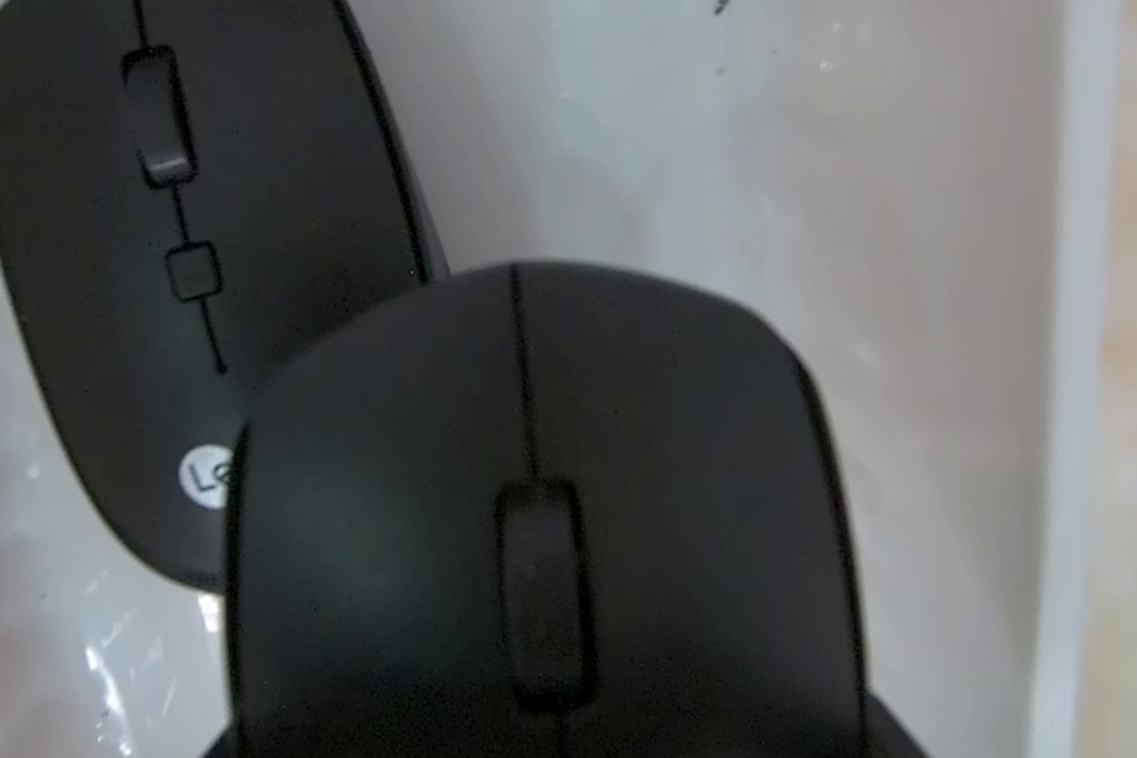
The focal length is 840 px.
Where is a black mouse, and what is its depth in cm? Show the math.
Position in the image: (544, 582)
Edge pixels: (229, 658), (862, 658)
Size in the image = 862 − 229 = 633 px
Real size ≈ 5.3 cm
Depth = focal length × real size / size in the image = 840 × 5.3 / 633 = 7.0 cm
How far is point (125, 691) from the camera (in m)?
0.15
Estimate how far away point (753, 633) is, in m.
0.07
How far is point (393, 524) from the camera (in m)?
0.07
